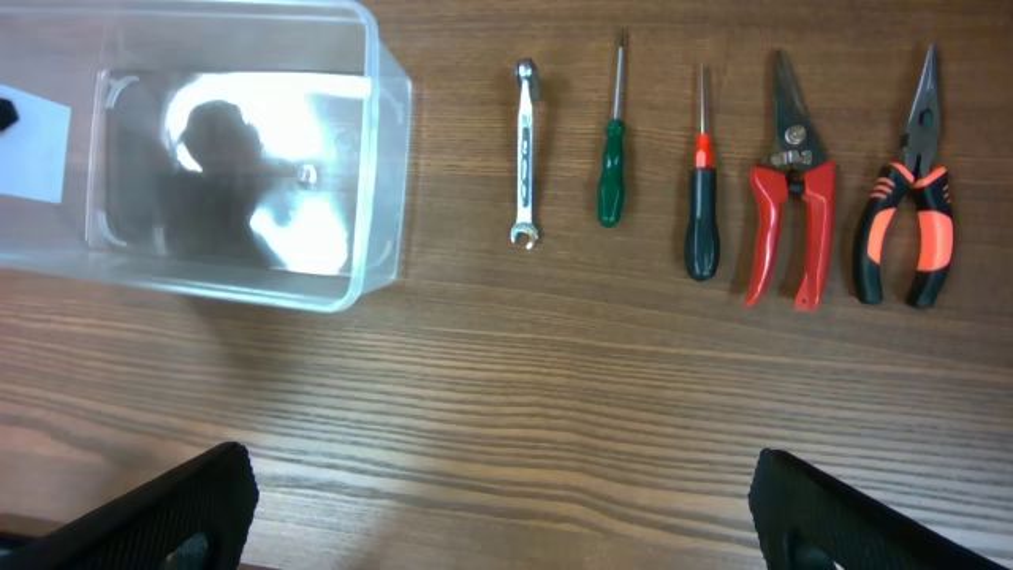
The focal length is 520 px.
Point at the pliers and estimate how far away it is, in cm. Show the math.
Position in the image: (796, 173)
Edges: (750, 179), (834, 181)
Apparent span = sqrt((834 - 750)^2 + (181 - 179)^2) = 84 px
Physical span ≈ 5.2 cm
Distance = focal length * physical span / apparent span = 520 * 5.2 / 84 = 32.2 cm
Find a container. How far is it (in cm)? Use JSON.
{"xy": [206, 141], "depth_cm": 42.9}
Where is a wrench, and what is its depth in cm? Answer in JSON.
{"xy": [526, 228], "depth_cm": 37.8}
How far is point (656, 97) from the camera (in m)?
0.363
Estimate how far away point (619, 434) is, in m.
0.382
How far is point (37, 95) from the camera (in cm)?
42.1
